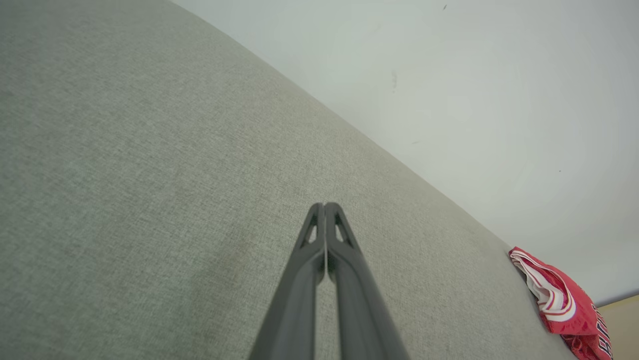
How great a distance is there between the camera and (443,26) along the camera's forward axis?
0.48m

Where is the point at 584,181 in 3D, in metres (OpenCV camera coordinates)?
(0.749, 0.029, 0.654)

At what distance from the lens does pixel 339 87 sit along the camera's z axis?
0.57 meters

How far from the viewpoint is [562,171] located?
643mm

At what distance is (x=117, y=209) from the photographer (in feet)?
0.44

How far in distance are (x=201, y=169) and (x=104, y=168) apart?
0.06 meters

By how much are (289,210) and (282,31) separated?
460mm

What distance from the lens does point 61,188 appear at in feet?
0.41

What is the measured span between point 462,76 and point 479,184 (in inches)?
13.13

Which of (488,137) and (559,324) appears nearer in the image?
(559,324)

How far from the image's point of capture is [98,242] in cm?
12.1

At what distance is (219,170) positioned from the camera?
186 mm

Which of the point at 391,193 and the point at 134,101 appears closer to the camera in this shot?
the point at 134,101

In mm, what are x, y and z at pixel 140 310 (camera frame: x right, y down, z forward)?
(-88, 69, 118)

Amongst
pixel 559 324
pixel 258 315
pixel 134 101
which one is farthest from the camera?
pixel 559 324

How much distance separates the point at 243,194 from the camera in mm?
184

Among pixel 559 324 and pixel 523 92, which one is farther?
pixel 523 92

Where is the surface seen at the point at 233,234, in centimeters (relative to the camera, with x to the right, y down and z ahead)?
(-5.6, 4.2, 16.3)

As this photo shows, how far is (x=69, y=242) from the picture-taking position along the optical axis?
11.4 cm

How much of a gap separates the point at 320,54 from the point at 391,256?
0.45 m

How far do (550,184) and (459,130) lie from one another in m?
0.35

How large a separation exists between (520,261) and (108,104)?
0.62 meters

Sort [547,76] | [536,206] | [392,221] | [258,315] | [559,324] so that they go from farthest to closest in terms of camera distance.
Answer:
[536,206] > [547,76] > [559,324] > [392,221] > [258,315]
